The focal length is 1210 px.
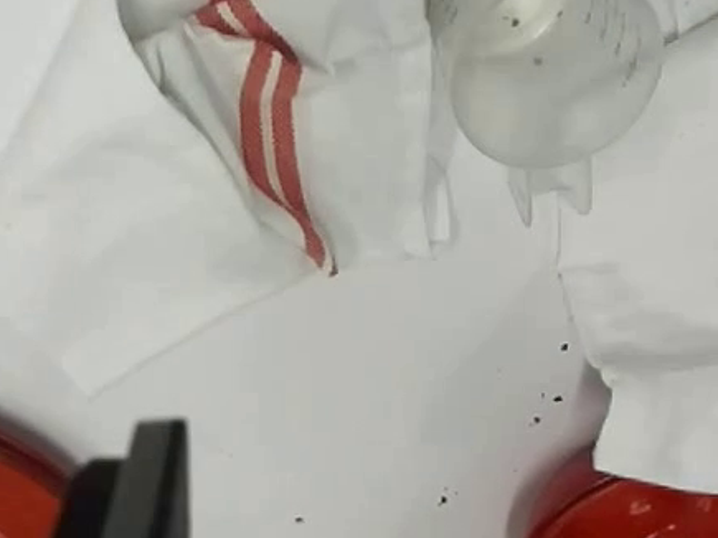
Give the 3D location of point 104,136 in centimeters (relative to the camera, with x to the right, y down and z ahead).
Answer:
(-11.3, -5.9, 53.5)

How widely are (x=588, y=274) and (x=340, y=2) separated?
195mm

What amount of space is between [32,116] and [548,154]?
226 mm

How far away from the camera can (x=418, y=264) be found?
605 millimetres

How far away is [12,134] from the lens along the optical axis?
0.536m

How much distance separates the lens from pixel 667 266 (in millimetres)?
601

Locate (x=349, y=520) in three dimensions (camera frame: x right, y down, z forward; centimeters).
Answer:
(-0.6, 14.6, 69.6)

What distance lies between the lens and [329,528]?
0.698m

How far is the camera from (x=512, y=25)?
456 mm

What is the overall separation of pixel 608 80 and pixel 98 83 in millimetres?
212

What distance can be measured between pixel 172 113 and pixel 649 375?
26.5 cm

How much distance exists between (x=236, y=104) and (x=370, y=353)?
0.164 metres

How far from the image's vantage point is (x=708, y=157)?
0.573 meters

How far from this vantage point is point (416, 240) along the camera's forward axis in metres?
0.593

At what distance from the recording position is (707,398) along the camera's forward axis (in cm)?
60.1

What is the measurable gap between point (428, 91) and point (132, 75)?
0.417ft

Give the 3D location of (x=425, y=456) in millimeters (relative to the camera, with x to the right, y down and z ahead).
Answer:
(36, 105, 676)

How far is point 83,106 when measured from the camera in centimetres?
52.6
